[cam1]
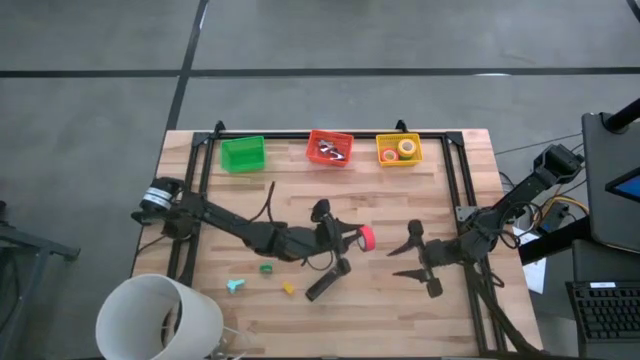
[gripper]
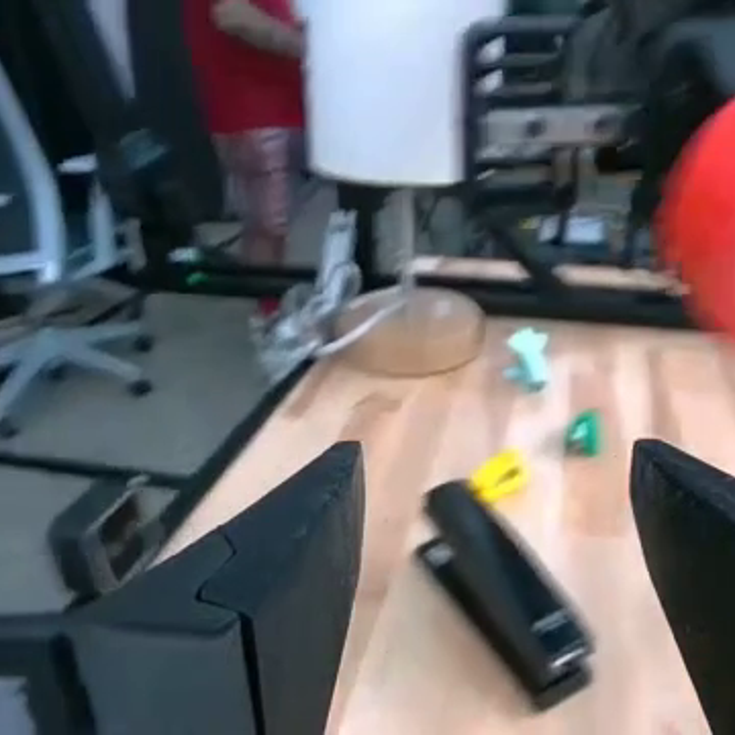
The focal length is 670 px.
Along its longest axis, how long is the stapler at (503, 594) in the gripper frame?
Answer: 4.7 inches
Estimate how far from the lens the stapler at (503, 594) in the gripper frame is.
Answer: 12.3 inches
